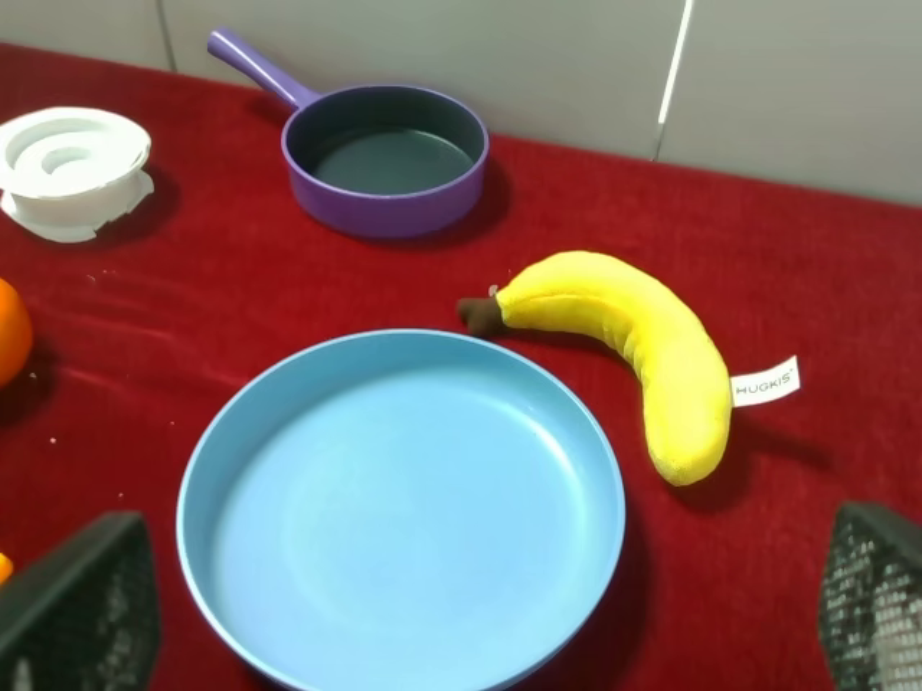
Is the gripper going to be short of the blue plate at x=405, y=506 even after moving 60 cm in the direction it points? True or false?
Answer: false
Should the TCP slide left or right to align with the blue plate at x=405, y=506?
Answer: My answer: left.
